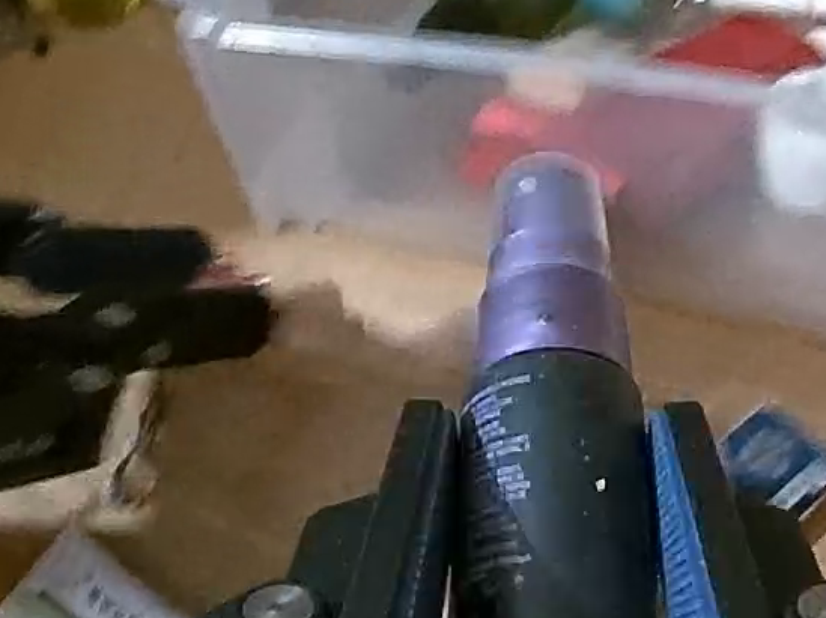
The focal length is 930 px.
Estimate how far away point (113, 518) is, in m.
0.208
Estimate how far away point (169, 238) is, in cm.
23.1
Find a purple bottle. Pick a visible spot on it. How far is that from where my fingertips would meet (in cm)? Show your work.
Where the fingertips would meet: at (549, 460), depth ≈ 12.9 cm
Purple bottle: at (555, 587), depth ≈ 9.5 cm
Ahead = object depth - fingertip depth = 9.5 - 12.9 = -3.4 cm
Right of the fingertips ≈ 0.0 cm
Down from the fingertips ≈ 0.5 cm
Straight-line distance = √(ahead² + right² + down²) = √((-3.4)² + 0.0² + 0.5²) = 3.4 cm
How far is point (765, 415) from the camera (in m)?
0.202
